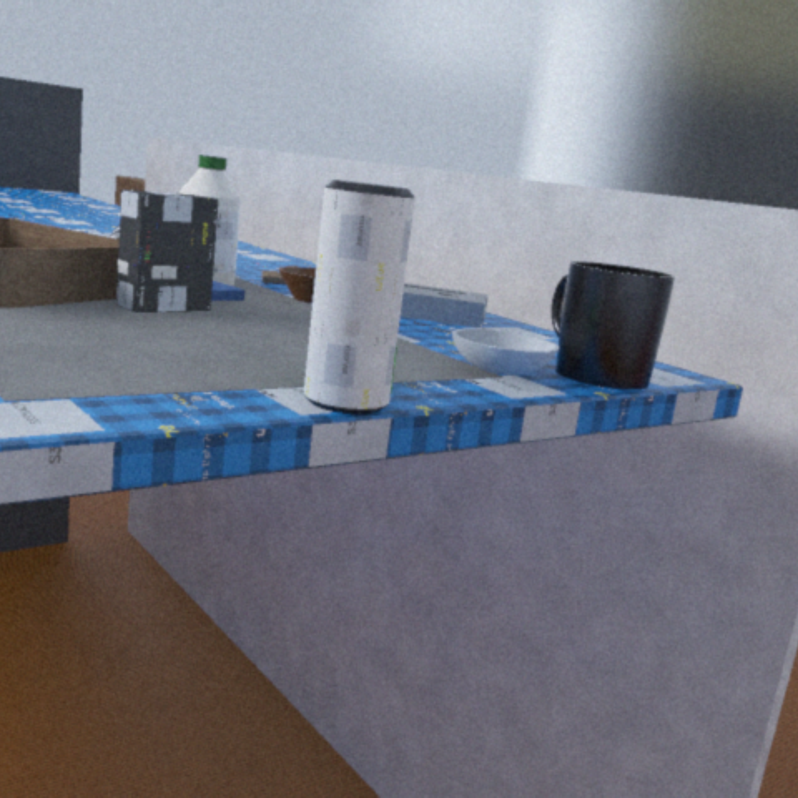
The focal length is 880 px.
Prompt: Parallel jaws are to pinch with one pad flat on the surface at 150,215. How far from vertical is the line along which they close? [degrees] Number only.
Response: 90

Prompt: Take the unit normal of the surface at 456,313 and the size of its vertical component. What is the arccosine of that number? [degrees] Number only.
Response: 90

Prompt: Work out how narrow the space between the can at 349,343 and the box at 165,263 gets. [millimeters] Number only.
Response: 260

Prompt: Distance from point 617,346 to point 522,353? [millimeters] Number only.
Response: 77

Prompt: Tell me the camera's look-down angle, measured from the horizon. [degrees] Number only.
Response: 14

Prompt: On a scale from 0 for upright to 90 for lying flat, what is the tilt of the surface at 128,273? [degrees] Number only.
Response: 0

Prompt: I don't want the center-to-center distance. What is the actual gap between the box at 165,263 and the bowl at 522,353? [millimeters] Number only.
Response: 234

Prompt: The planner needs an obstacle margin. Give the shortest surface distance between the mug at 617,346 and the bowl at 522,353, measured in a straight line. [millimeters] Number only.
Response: 7

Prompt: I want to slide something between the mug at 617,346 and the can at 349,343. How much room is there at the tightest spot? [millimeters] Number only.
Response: 201

